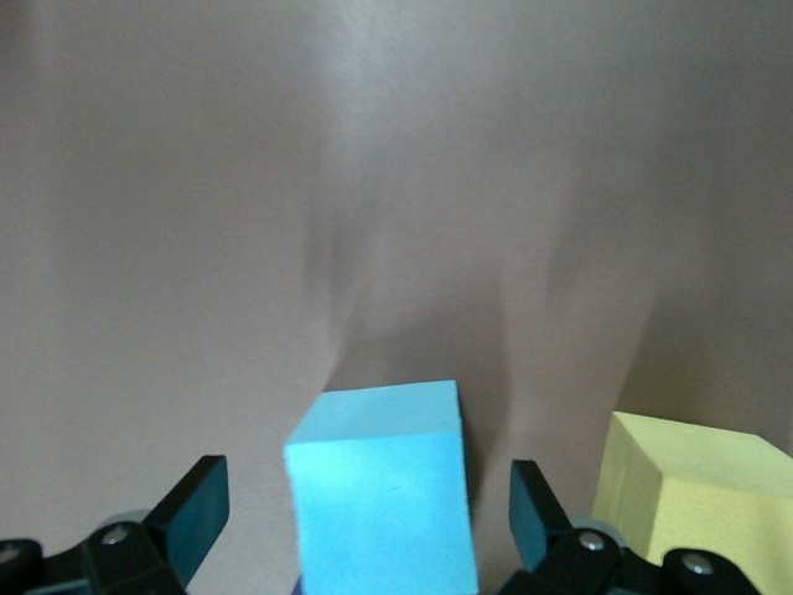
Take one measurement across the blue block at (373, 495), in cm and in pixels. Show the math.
True span ≈ 5.6 cm
Edges: (294, 504), (465, 486)
Span in pixels = sqrt((465 - 294)^2 + (504 - 486)^2) = 172 px
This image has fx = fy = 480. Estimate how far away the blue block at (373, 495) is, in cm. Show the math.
Distance = focal length * true span / span in pixels = 480 * 5.6 / 172 = 15.6 cm
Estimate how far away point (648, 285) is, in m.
0.199
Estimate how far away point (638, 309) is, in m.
0.200
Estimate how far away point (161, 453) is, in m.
0.226
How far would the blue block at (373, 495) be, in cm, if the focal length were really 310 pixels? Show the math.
Distance = focal length * true span / span in pixels = 310 * 5.6 / 172 = 10.1 cm
